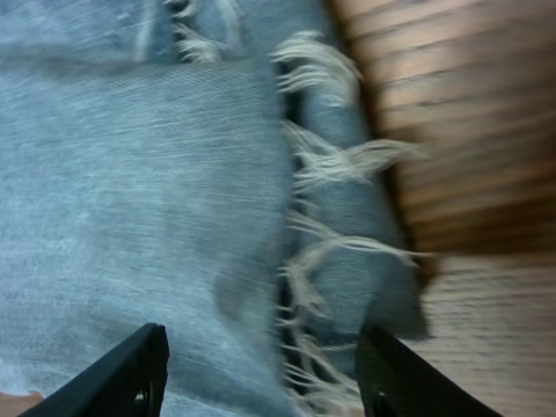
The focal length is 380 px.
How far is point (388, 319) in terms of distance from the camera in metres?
0.106

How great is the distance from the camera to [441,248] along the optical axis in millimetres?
109

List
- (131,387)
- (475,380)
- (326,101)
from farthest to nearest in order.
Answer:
(475,380)
(326,101)
(131,387)

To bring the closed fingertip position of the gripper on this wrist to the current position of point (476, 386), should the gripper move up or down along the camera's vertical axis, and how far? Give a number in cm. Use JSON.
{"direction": "down", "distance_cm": 2.1}

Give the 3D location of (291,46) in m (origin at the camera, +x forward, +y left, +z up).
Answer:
(0.096, -0.003, 0.041)

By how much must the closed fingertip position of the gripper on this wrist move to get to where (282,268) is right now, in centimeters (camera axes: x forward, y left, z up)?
(1.7, -0.6, 1.7)

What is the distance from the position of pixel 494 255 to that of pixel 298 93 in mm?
68

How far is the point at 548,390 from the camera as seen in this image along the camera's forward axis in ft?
0.361

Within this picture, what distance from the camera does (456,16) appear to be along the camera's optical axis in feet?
0.288

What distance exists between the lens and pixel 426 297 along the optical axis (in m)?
0.117

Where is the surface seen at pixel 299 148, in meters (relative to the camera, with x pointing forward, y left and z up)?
(0.098, -0.005, 0.016)

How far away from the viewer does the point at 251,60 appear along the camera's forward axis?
9.5cm

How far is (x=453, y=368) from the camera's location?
12.2cm

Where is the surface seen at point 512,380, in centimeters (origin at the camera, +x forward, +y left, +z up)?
(11.4, -6.9, -5.1)

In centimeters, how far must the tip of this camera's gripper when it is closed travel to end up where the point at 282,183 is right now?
4.2

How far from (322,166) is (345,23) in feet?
0.125

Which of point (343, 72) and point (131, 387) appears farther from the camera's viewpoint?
point (343, 72)

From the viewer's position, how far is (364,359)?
91mm

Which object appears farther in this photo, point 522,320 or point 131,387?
point 522,320

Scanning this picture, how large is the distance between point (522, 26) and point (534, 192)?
0.038m

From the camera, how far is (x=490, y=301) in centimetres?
10.8

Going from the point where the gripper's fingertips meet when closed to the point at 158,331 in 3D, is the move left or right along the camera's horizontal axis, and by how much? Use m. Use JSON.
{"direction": "left", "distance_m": 0.024}

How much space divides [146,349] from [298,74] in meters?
0.076

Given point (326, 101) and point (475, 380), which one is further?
point (475, 380)

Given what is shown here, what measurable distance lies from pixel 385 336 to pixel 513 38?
72mm

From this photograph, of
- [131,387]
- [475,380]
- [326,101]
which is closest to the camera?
[131,387]
